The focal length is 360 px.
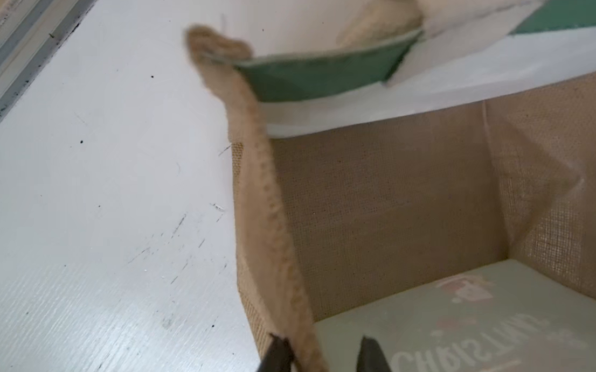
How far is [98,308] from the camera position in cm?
30.4

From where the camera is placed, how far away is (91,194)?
0.300m

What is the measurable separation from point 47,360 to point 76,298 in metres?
0.046

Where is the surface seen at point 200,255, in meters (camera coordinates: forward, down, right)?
(0.313, 0.053, -0.080)

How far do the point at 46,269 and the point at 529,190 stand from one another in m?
0.389

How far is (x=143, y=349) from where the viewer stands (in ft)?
1.016

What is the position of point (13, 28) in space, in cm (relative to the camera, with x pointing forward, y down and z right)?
(30.9, -12.4, -23.4)

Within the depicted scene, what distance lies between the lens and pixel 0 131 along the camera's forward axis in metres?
0.291

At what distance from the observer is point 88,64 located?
0.296 meters

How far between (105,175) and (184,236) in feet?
0.250

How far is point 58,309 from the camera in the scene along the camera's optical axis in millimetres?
300

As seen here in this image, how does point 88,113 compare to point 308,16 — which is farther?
point 308,16

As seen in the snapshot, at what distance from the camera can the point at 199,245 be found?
12.29 inches

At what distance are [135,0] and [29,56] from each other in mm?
93

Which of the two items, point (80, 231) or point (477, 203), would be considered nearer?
point (80, 231)

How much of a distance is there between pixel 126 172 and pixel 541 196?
33.6 centimetres

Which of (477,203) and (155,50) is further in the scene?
(477,203)

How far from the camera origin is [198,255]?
12.30 inches

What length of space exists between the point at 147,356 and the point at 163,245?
0.083m

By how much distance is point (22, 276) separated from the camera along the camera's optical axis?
0.972 feet

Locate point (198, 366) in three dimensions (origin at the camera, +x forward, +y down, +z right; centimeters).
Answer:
(31.6, 13.7, -8.0)
